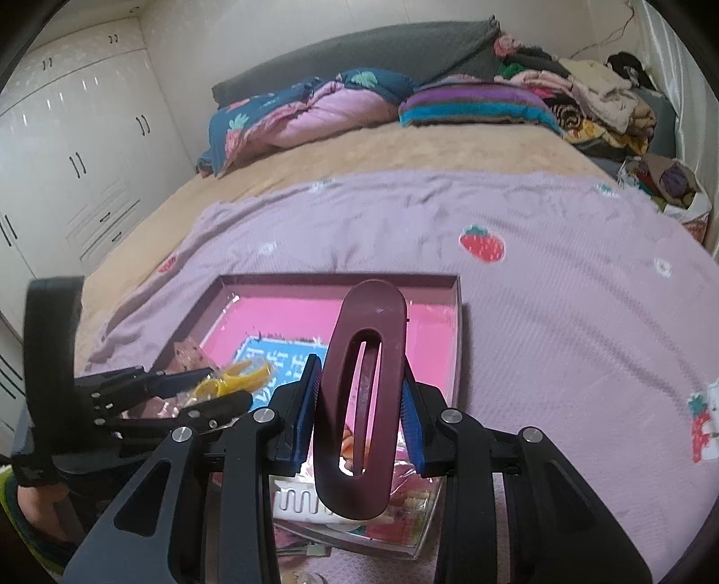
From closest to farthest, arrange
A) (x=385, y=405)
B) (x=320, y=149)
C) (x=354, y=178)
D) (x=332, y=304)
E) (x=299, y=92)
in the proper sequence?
(x=385, y=405) → (x=332, y=304) → (x=354, y=178) → (x=320, y=149) → (x=299, y=92)

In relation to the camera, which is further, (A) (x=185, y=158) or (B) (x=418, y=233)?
(A) (x=185, y=158)

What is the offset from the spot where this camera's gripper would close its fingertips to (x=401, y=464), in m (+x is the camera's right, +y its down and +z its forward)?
(0.030, 0.081, 0.034)

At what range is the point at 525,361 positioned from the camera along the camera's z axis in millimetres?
190

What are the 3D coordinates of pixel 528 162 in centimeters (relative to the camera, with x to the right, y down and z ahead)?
(38.5, -29.9, 47.9)

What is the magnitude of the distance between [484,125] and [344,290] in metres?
0.895

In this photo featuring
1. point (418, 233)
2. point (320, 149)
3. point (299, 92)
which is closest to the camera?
point (418, 233)

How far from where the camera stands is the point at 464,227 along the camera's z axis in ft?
1.103

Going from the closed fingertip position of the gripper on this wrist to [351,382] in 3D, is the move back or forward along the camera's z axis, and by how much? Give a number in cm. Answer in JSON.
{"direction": "back", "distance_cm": 2.1}

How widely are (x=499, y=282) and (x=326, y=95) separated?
1.169m

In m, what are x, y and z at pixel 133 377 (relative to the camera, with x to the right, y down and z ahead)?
(-0.180, 0.066, 0.160)

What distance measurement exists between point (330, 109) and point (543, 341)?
1.167 meters

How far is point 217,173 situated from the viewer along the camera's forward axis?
1.114 metres

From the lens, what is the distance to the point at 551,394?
0.533ft

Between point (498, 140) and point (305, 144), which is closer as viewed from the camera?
point (498, 140)

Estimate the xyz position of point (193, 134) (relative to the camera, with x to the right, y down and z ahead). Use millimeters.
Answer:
(-1601, -1580, 2006)

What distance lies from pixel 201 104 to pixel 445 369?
2.820 metres

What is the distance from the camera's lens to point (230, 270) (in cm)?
39.5

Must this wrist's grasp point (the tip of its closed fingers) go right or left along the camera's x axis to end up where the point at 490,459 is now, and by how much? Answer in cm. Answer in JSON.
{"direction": "right", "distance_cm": 3.3}

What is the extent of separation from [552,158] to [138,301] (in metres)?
0.954

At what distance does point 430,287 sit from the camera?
25.5 centimetres

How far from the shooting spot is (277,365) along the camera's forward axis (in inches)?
9.95

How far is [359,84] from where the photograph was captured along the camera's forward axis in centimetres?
90.6

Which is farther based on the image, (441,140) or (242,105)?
(242,105)

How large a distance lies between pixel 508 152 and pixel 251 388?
70.9 cm

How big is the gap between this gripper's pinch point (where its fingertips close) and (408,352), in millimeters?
115

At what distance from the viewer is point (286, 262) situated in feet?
1.219
